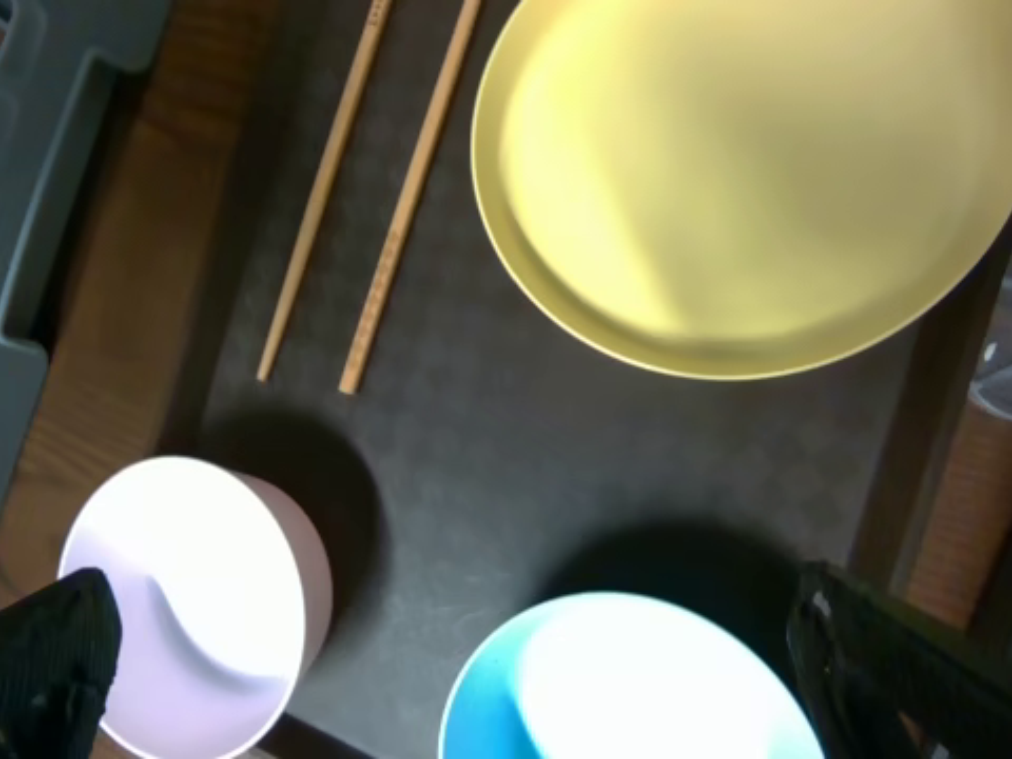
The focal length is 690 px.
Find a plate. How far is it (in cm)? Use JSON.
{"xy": [753, 180], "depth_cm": 25.4}
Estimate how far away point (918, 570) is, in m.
0.229
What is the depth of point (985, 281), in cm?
22.5
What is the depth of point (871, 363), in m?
0.238
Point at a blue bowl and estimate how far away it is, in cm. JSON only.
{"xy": [629, 675], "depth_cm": 25.1}
